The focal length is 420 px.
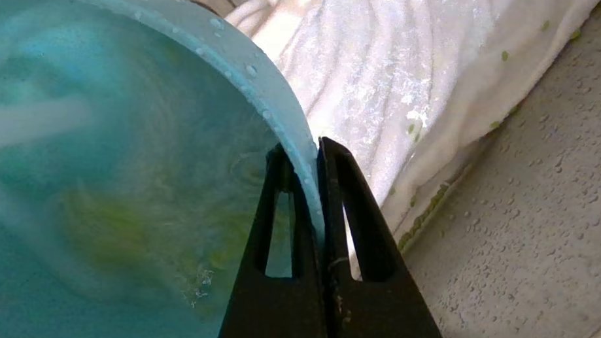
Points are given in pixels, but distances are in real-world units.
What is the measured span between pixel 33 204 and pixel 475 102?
12.52 inches

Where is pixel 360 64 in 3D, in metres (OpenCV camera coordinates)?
(0.048, -0.086, 0.351)

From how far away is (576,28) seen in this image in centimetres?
32.2

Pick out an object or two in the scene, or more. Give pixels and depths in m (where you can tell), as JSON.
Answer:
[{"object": "bowl", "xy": [48, 193], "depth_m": 0.165}, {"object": "sink", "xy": [570, 193]}]

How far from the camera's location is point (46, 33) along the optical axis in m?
0.128

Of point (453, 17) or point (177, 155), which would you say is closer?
point (177, 155)

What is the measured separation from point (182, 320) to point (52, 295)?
53mm

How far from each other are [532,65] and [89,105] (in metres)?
0.319

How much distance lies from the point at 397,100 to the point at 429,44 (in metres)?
0.049

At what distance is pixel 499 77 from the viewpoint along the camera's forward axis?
341 millimetres

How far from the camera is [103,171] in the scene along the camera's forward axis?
0.167 metres

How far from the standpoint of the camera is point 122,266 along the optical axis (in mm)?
172

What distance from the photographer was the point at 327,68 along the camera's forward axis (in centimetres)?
35.4

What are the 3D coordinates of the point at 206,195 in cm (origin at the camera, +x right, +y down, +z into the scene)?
(-3.7, 1.1, 16.3)

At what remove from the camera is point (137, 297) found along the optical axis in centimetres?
17.1

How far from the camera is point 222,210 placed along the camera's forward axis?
16.4 centimetres

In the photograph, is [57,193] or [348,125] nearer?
[57,193]
